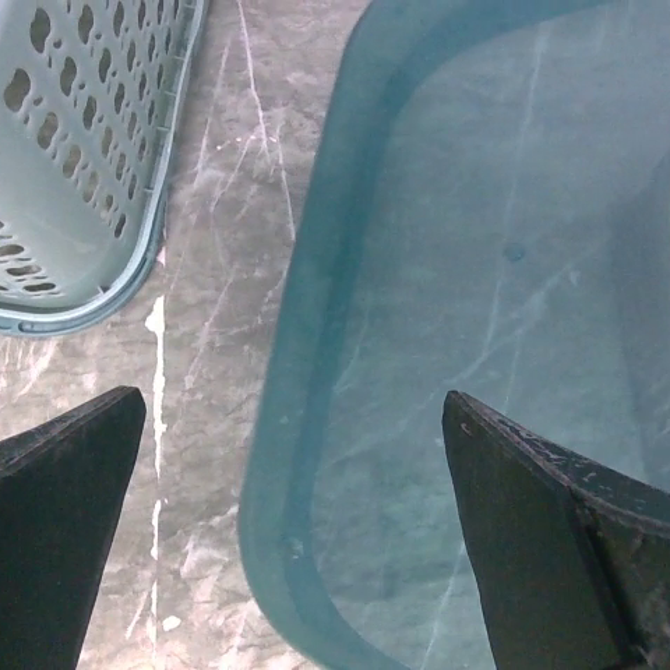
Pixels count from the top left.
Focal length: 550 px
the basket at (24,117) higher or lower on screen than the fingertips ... Higher.
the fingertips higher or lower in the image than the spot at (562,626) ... Higher.
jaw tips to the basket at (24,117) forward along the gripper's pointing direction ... 8 centimetres.
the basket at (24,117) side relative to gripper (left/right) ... Left.
